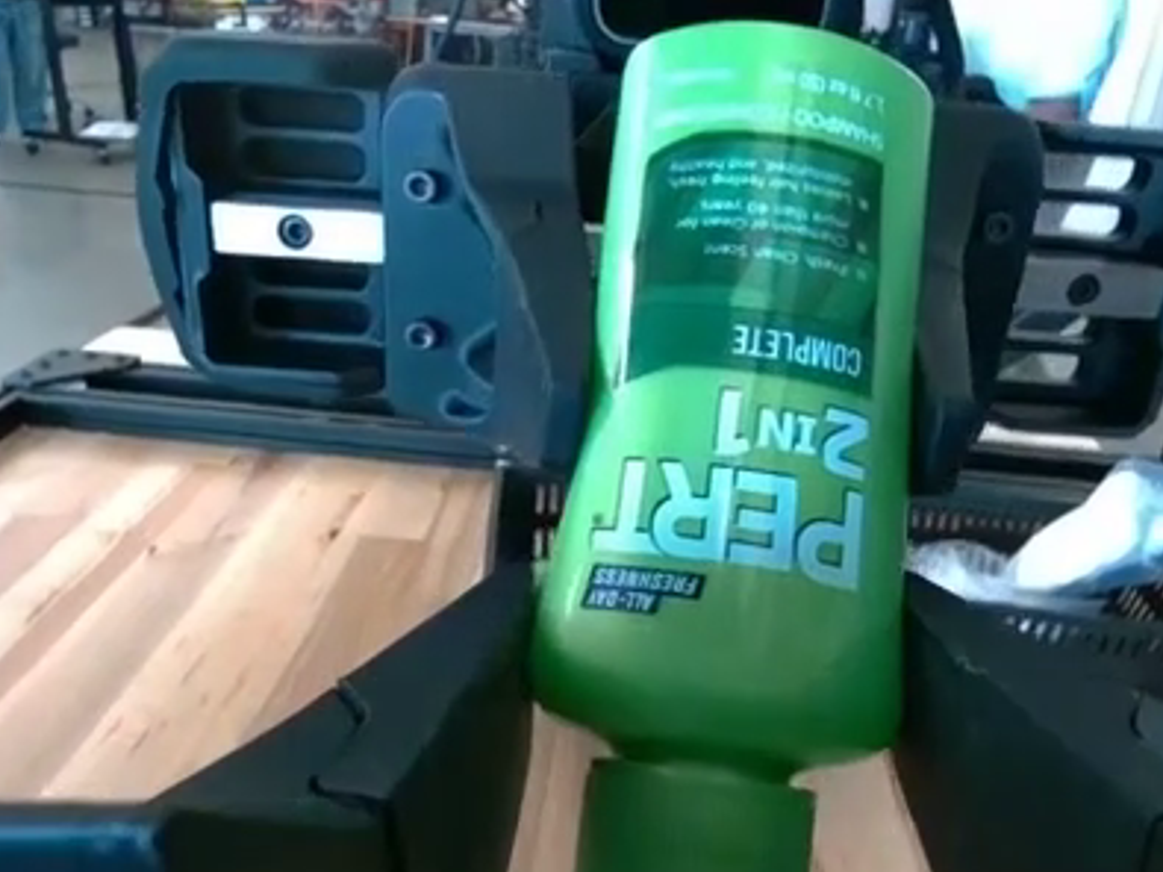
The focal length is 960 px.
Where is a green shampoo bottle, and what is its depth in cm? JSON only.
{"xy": [746, 428], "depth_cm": 9.6}
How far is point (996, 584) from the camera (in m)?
0.42
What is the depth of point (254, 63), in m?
0.15
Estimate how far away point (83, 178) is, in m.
4.77
